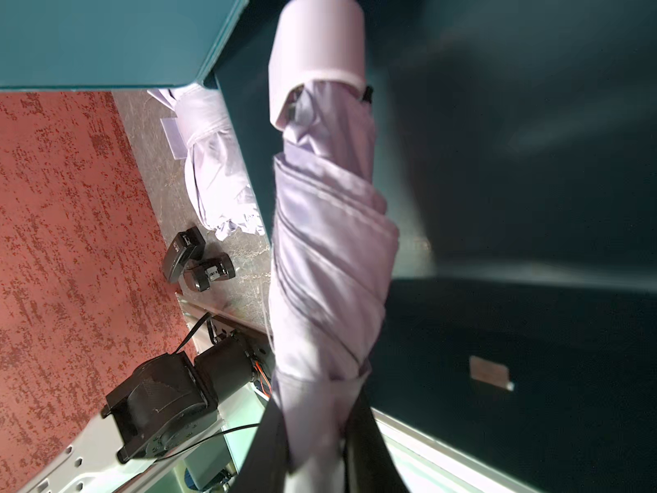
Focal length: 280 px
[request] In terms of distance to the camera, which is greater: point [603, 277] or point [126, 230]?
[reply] Point [126, 230]
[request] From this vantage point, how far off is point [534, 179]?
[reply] 11.2 centimetres
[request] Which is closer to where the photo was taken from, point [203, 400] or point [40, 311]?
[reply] Point [203, 400]
